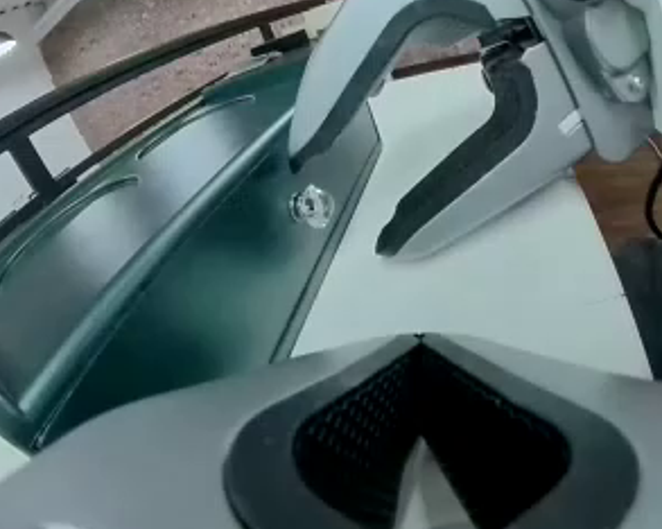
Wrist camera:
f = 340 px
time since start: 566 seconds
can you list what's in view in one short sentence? there's a grey and black gripper, a dark green metallic object with a clear knob, a white surface, a dark rail and some speckled flooring.
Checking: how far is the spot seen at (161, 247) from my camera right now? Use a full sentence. The distance between the lens and the spot seen at (161, 247) is 9.6 cm.
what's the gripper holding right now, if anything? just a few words nothing, it looks empty
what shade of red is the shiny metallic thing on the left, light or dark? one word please green
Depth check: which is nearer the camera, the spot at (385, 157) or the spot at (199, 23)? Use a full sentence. Of the spot at (385, 157) and the spot at (199, 23), the shallower in depth is the spot at (385, 157).
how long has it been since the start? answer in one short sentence it's been 566 seconds since the start.
